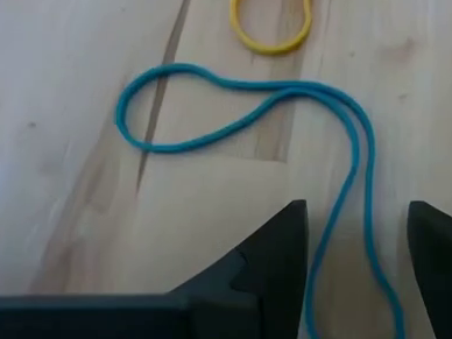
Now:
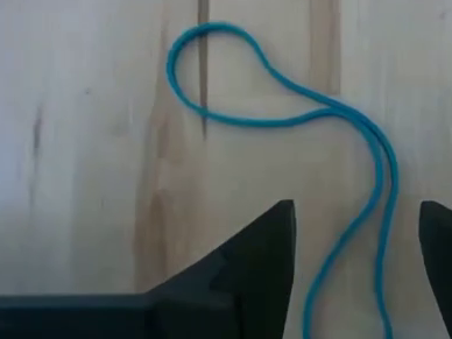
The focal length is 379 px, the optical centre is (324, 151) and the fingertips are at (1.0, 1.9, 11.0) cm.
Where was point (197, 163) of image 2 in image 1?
[123, 210]
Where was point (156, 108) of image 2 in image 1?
[94, 153]
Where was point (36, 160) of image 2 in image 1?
out of view
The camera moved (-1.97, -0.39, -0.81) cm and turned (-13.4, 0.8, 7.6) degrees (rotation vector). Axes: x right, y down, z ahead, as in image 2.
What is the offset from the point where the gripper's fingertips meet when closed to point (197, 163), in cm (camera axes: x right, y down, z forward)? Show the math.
Same point in image 1: (123, 210)
Lens distortion: small
Without the rotation = (123, 210) rotated by (13.4, -0.8, -7.6) degrees = (123, 147)
Parallax in x = 123 - 197 = -74 px
Pixels from centre = 123 - 324 = -201 px
Depth = (focal length * move right - pixels from centre * move ahead) / parallax = (379 * (-1.97) - (-201) * (-0.81)) / (-74) = (-746.63 - 162.81) / (-74) = -909.44 / (-74) = 12.3 cm
Right of the camera = (x - centre x) * depth / focal length = (197 - 324) * 12.3 / 379 = -4.1 cm
Down from the camera = (y - centre y) * depth / focal length = (163 - 151) * 12.3 / 379 = 0.4 cm
Offset = (right, down, depth) - fingertips = (-4.1, 0.4, 12.3) - (1.0, 1.9, 11.0) = (-5.1, -1.5, 1.3) cm
Between the fingers? no
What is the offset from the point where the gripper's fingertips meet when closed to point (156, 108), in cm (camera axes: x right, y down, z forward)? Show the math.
Same point in image 1: (94, 153)
Lens distortion: small
Without the rotation = (94, 153) rotated by (13.4, -0.8, -7.6) degrees = (79, 95)
Parallax in x = 79 - 156 = -77 px
Pixels from centre = 79 - 324 = -245 px
Depth = (focal length * move right - pixels from centre * move ahead) / parallax = (379 * (-1.97) - (-245) * (-0.81)) / (-77) = (-746.63 - 198.45) / (-77) = -945.08 / (-77) = 12.3 cm
Right of the camera = (x - centre x) * depth / focal length = (156 - 324) * 12.3 / 379 = -5.5 cm
Down from the camera = (y - centre y) * depth / focal length = (108 - 151) * 12.3 / 379 = -1.4 cm
Offset = (right, down, depth) - fingertips = (-5.5, -1.4, 12.3) - (1.0, 1.9, 11.0) = (-6.5, -3.3, 1.3) cm
Between the fingers? no
